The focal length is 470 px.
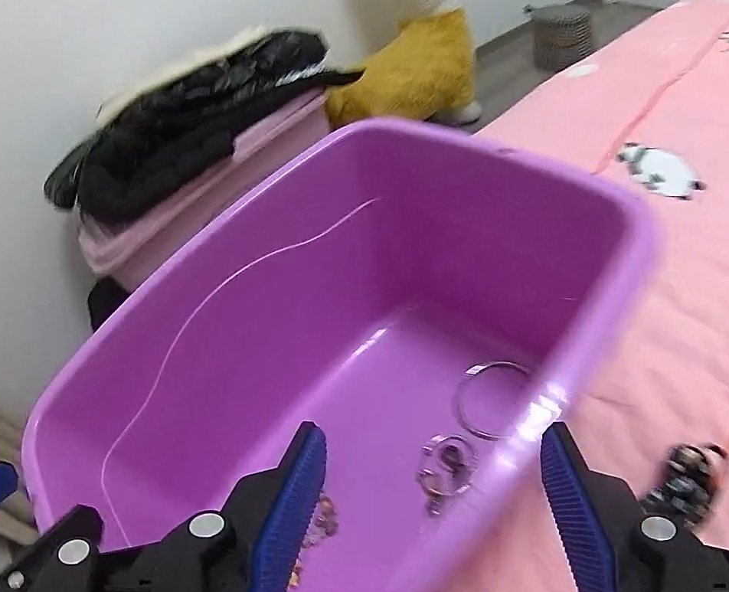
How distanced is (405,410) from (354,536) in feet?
0.370

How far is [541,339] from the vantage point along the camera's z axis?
1.134 ft

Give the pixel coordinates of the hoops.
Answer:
[492, 390]

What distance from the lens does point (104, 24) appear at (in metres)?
1.030

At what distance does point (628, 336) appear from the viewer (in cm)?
35.2

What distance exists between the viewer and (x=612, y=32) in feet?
6.160

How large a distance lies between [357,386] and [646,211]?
11.05 inches

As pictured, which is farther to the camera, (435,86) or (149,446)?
(435,86)

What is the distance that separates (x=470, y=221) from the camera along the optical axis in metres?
0.330

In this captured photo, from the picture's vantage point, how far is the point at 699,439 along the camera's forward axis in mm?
276

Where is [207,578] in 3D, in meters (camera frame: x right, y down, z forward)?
(-0.027, 0.044, 0.063)

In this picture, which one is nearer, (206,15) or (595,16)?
(206,15)

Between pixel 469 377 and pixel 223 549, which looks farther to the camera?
pixel 469 377

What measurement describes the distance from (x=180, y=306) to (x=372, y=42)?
162.8cm

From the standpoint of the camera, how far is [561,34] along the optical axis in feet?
5.039

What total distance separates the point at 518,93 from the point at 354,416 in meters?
1.654

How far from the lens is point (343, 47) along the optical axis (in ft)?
5.107

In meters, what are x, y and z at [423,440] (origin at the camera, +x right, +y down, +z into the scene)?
(0.046, 0.115, 0.360)
